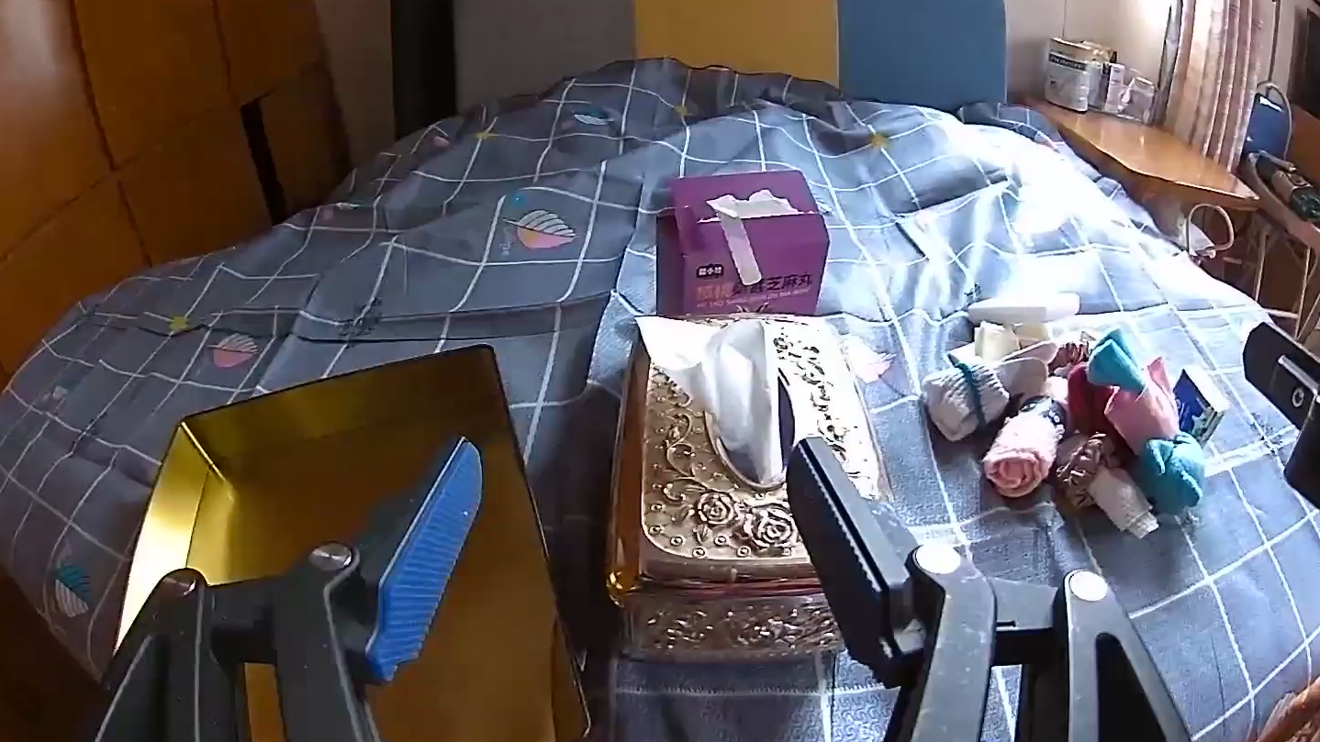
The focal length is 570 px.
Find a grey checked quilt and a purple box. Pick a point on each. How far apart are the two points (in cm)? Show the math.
Grey checked quilt: at (504, 225), depth ≈ 60.8 cm
Purple box: at (698, 278), depth ≈ 34.7 cm
Difference in the image plane ≈ 19.2 cm
Depth difference = 60.8 − 34.7 = 26.1 cm
Straight-line distance = √(difference in the image plane² + depth difference²) = √(19.2² + 26.1²) = 32.4 cm
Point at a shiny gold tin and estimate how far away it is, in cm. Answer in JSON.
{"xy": [259, 481], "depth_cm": 34.7}
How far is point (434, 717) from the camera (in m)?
0.216
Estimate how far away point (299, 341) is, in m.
0.488
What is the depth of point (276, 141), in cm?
109.8
